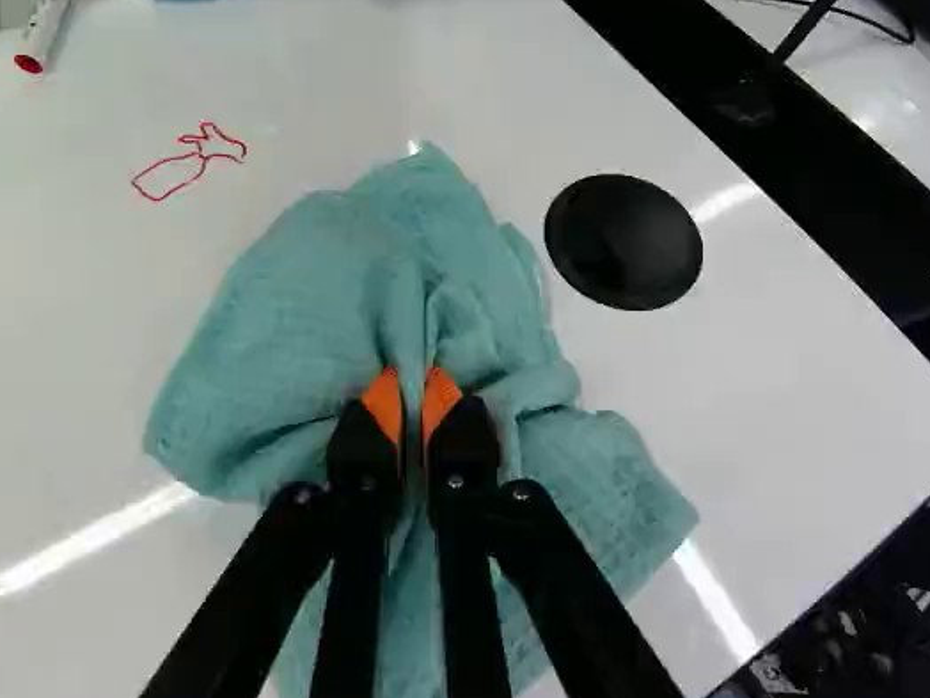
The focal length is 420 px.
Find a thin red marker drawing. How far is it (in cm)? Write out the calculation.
Location: (178, 171)
Opposite edges: (134, 184), (232, 137)
Size in the image = √((232 - 134)² + (184 - 137)²) = 109 px
Actual size ≈ 6.7 cm
Depth = focal length · actual size / size in the image = 420 · 6.7 / 109 = 25.8 cm
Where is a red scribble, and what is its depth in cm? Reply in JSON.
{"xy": [210, 128], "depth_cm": 27.9}
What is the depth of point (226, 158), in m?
0.270
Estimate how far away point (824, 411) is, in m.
0.211
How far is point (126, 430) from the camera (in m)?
0.209
